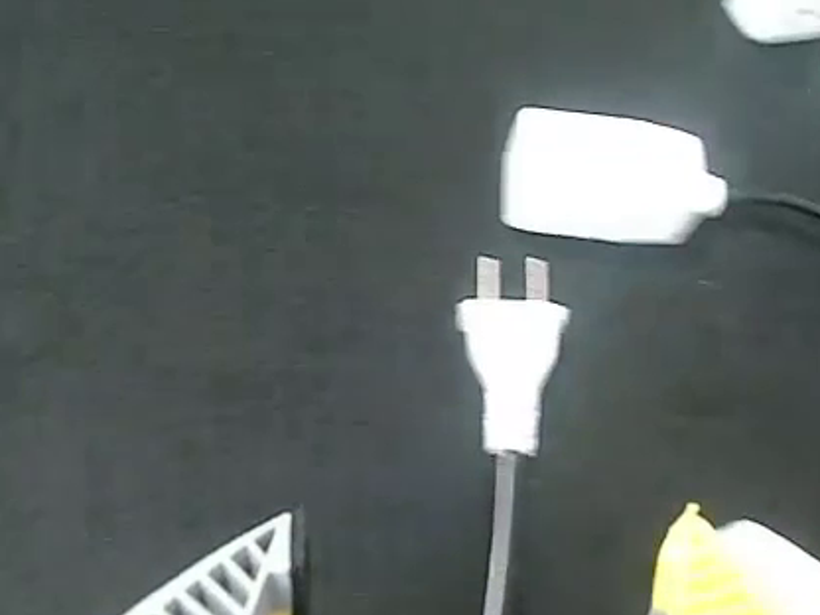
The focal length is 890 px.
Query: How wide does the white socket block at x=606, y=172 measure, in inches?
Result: Best guess: 1.4 inches.
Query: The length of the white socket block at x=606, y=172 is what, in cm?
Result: About 6.2 centimeters, I think.
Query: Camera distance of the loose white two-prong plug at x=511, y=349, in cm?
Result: 22.3 centimeters from the camera.
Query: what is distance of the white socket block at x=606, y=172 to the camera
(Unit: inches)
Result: Depth: 9.5 inches.
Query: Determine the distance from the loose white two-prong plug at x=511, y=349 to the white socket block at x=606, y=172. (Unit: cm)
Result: I get 5.8 centimeters.
